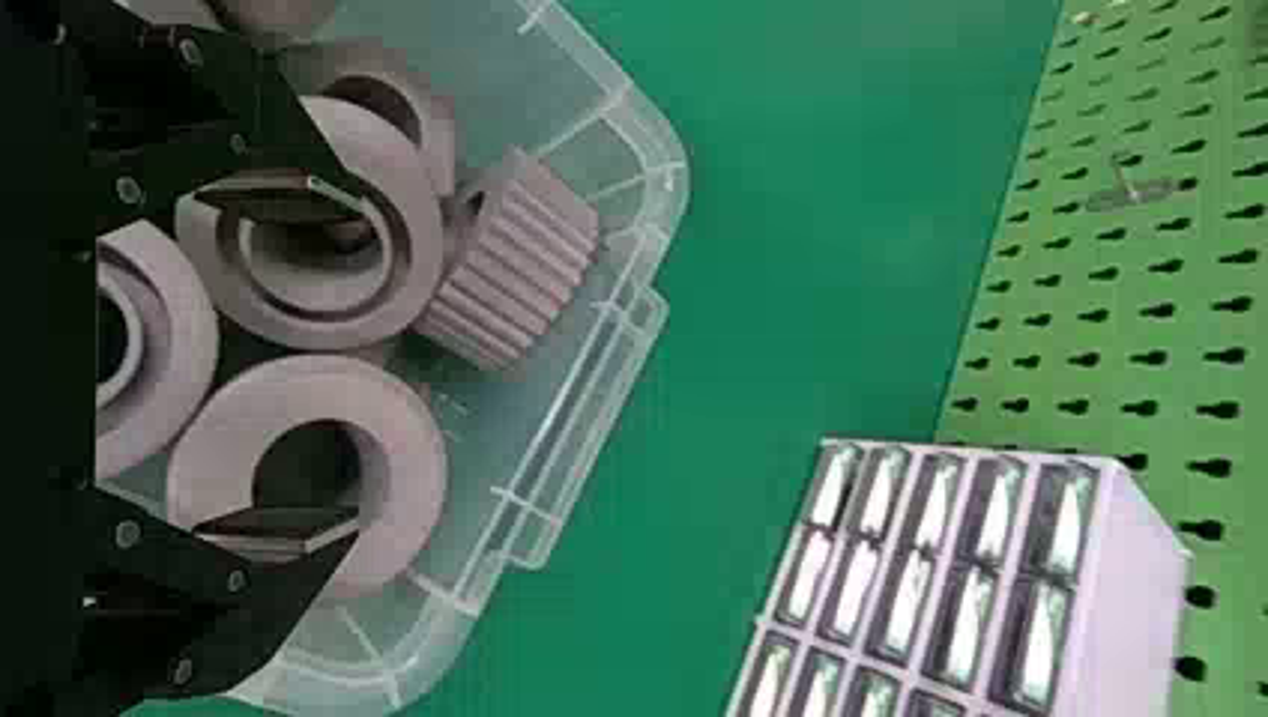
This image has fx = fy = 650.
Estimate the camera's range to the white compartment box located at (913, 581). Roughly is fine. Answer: 438 mm.
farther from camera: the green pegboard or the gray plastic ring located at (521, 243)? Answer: The green pegboard.
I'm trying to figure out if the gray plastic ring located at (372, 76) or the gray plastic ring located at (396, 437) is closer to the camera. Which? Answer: The gray plastic ring located at (396, 437).
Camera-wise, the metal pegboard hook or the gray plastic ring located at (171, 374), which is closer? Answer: The gray plastic ring.
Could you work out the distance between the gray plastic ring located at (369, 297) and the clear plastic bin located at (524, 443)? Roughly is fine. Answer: 97 mm.
